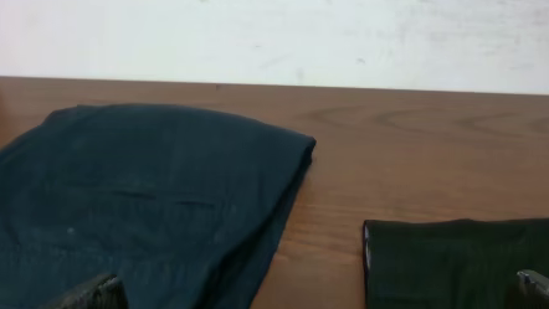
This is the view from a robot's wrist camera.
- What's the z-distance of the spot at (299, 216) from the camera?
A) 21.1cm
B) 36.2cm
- B) 36.2cm
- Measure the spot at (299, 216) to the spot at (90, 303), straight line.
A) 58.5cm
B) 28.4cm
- B) 28.4cm
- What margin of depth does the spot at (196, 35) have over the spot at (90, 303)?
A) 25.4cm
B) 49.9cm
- B) 49.9cm
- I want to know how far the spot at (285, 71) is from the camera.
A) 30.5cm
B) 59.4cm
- B) 59.4cm
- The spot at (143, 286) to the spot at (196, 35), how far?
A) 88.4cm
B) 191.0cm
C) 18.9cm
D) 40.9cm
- D) 40.9cm
